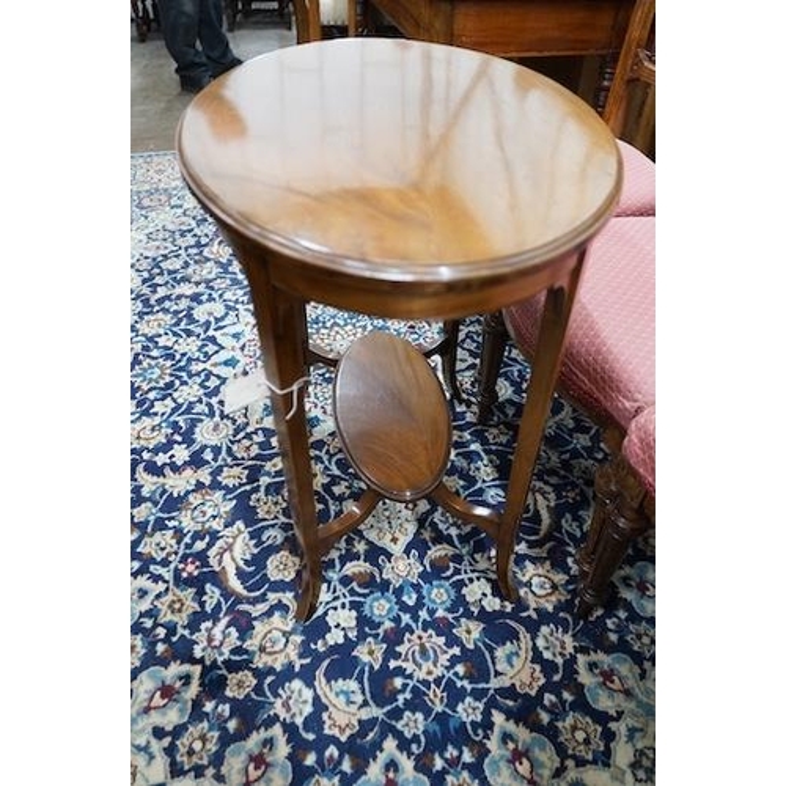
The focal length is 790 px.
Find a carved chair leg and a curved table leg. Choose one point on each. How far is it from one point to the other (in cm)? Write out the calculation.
Carved chair leg: at (610, 532), depth ~ 125.9 cm
Curved table leg: at (286, 423), depth ~ 110.7 cm
Gap in the image plane ~ 52.6 cm
Depth gap = 125.9 - 110.7 = 15.2 cm
Distance = sqrt(gap in the image plane**2 + depth gap**2) = sqrt(52.6**2 + 15.2**2) = 54.8 cm
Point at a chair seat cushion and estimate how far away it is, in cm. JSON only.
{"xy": [607, 324], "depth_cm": 122.5}
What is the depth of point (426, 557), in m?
1.49
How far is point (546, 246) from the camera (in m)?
0.89
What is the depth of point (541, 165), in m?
0.99
